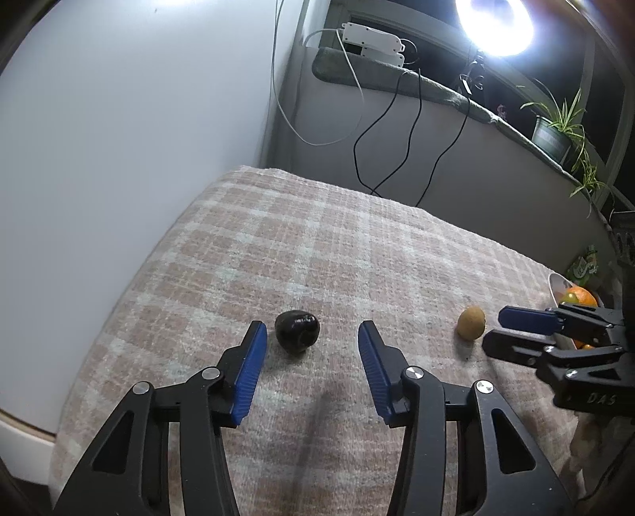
Prompt: Let's figure out how wide the dark fruit at (297, 330) is. Answer in mm.
Response: 25

Prompt: How far does the camera sit from the dark fruit at (297, 330)? Answer in mm.
Response: 128

